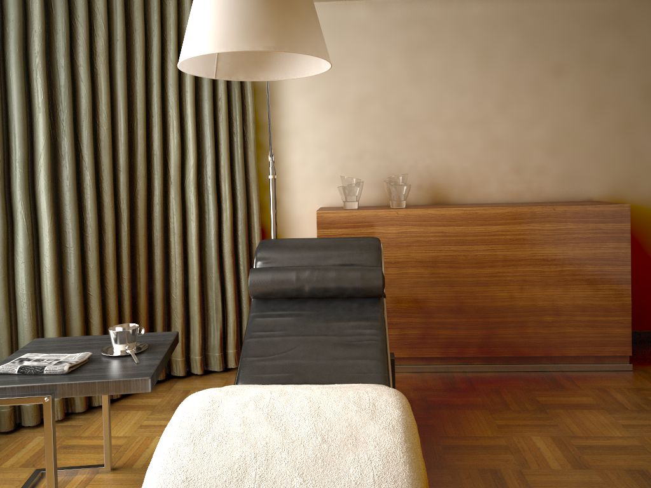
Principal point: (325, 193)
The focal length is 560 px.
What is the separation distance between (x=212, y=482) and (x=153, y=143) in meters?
2.06

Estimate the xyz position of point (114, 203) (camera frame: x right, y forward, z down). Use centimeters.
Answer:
(-106, 283, 5)

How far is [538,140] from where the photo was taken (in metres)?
3.43

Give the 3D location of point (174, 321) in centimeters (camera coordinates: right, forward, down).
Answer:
(-82, 305, 69)

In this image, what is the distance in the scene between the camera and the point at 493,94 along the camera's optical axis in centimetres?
343

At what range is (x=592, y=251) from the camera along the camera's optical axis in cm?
300

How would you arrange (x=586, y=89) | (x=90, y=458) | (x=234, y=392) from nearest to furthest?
1. (x=234, y=392)
2. (x=90, y=458)
3. (x=586, y=89)

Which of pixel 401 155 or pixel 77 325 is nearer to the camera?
pixel 77 325

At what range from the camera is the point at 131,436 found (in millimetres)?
2386

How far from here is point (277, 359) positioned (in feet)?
6.98

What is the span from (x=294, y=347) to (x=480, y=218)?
1.36m

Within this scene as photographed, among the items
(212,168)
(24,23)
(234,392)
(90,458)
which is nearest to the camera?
(234,392)

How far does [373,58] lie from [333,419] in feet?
8.33

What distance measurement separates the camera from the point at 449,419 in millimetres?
2474

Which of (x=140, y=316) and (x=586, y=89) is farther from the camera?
(x=586, y=89)

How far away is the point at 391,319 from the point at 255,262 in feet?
3.13

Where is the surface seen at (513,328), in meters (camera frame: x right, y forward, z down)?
(1.02, 3.03, 0.73)

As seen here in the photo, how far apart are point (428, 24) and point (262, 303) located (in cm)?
204

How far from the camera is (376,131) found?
11.4 ft

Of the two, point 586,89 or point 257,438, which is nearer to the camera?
point 257,438

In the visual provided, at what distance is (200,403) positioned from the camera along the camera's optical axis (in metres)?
1.44

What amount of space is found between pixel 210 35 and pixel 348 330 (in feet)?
4.22

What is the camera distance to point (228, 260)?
3.16 metres
